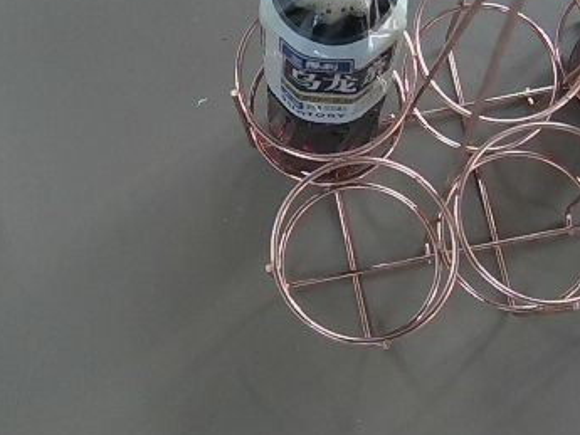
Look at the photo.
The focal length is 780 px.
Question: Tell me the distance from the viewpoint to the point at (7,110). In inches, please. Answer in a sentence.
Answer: In camera coordinates, the point at (7,110) has a depth of 19 inches.

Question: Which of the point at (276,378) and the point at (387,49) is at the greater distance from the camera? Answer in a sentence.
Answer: Of the pair the point at (276,378) and the point at (387,49), the one farther out is the point at (276,378).

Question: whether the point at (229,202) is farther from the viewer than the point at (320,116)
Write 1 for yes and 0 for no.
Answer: 1

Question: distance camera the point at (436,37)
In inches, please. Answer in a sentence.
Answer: The point at (436,37) has a depth from the camera of 19 inches.

